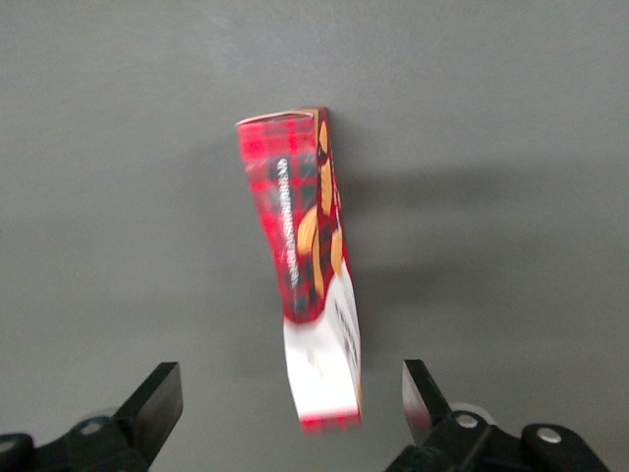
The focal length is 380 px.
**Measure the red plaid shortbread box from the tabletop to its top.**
Approx. 10.1 cm.

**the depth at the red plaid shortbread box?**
Approx. 19.5 cm.

